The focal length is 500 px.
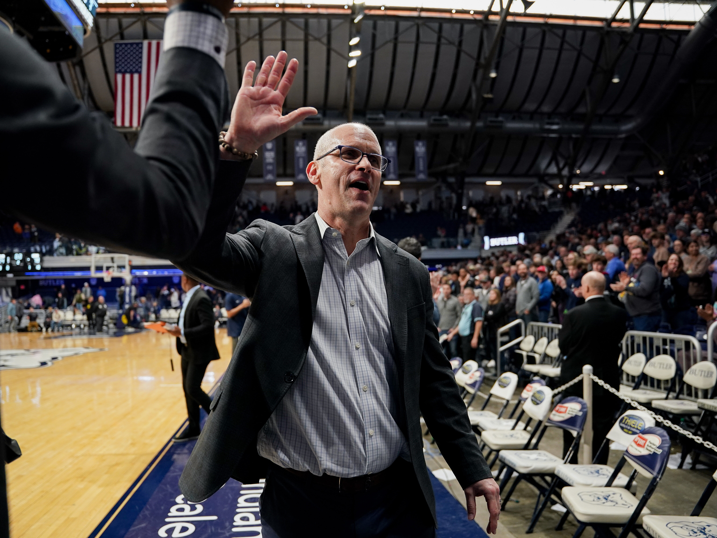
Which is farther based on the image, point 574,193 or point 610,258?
point 574,193

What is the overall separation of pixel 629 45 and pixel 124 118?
2172 cm

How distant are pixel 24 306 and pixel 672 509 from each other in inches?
1071

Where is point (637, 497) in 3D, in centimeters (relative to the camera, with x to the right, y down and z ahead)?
(226, 185, 415)

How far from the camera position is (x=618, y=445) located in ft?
18.3

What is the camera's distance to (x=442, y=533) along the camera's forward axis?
3.54 m

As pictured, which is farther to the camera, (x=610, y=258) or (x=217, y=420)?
(x=610, y=258)

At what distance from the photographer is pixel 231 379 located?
1535 millimetres

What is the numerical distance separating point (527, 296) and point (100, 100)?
21.3m

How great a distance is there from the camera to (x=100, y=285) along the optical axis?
2822 cm

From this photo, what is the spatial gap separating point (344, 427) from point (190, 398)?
14.4 ft

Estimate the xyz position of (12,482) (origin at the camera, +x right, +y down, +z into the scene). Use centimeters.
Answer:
(-309, 191, 440)

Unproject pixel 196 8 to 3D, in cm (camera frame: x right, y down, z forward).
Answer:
(-23, -36, 70)

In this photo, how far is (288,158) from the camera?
2739cm

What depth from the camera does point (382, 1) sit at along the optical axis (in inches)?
673

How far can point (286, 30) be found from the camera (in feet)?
64.8

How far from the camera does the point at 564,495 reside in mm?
3032

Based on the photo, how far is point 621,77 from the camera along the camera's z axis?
933 inches

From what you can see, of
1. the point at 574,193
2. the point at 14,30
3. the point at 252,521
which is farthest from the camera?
the point at 574,193

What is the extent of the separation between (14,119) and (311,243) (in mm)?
1244

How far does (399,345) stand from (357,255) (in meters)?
0.37

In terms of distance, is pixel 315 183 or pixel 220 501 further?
pixel 220 501

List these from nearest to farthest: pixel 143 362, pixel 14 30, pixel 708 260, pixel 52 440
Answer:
pixel 14 30 → pixel 52 440 → pixel 708 260 → pixel 143 362
